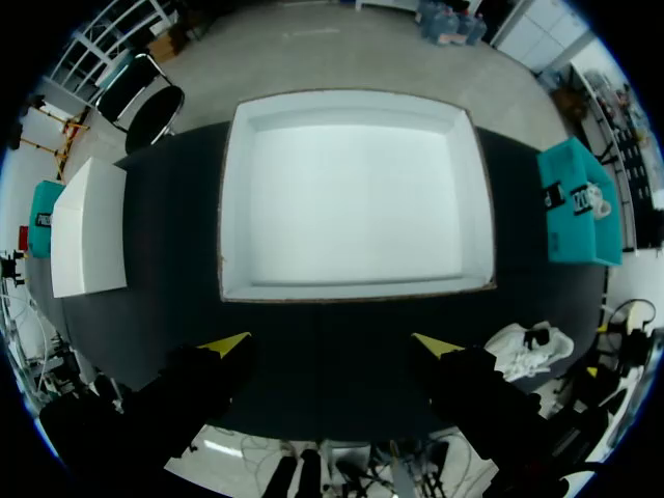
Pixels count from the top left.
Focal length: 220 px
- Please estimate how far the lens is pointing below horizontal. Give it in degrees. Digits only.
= 88
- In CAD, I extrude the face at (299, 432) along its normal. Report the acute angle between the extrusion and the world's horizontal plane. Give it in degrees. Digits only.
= 90
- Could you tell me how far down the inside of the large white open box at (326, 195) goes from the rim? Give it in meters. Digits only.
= 0.09
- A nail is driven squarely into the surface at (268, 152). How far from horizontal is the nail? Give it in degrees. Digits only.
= 90
